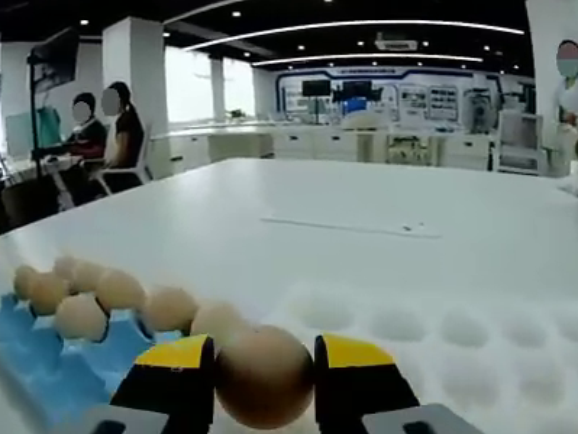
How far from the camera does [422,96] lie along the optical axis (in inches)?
230.35

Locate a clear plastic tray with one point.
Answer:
(462,363)

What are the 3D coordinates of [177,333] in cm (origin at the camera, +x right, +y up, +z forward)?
(-7.5, -8.2, 19.1)

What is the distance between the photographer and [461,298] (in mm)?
273

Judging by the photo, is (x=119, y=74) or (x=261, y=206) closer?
(x=261, y=206)

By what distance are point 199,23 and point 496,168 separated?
5.30 meters

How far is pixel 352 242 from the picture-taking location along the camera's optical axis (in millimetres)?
425

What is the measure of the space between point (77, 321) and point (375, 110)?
309.6 cm

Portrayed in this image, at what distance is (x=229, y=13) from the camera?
4.40 metres

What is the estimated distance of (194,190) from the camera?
0.74 meters

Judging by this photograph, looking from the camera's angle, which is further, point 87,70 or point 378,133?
point 87,70

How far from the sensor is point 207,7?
3727mm

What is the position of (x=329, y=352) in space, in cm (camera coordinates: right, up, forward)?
(1.5, -4.7, 9.8)

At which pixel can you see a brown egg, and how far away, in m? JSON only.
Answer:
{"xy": [264, 375], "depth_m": 0.096}

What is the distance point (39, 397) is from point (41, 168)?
1.93 meters

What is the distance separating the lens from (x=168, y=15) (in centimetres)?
384.6

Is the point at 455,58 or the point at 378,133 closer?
the point at 378,133

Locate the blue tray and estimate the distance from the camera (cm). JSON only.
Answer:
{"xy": [49, 342], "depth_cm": 16.2}

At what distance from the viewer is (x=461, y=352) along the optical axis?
0.550 ft

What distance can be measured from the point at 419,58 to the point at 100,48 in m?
6.47
